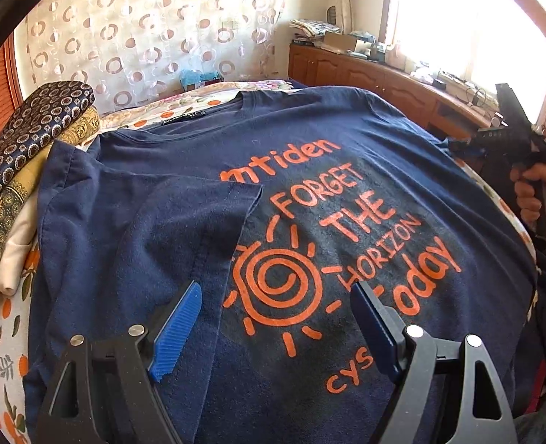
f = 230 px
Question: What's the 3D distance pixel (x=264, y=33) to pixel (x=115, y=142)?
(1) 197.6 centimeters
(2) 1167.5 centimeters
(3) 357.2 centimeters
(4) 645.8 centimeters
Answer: (1)

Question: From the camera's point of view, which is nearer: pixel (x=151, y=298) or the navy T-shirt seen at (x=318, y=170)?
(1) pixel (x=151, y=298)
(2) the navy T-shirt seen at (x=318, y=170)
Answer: (1)

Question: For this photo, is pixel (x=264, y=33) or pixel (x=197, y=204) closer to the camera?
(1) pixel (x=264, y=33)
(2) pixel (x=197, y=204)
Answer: (2)

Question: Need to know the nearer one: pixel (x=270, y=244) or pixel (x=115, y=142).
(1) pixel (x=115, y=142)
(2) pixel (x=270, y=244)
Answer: (2)

